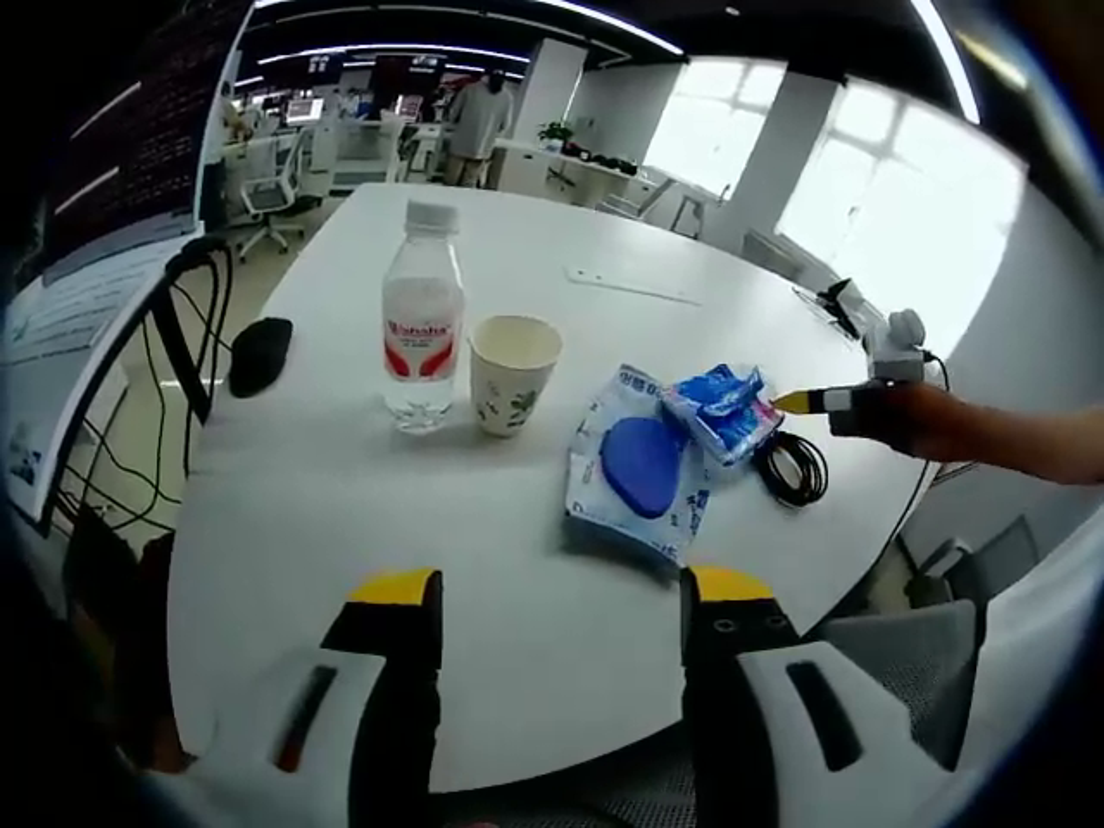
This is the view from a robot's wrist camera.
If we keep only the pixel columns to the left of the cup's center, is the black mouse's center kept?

yes

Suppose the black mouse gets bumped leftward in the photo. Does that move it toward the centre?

no

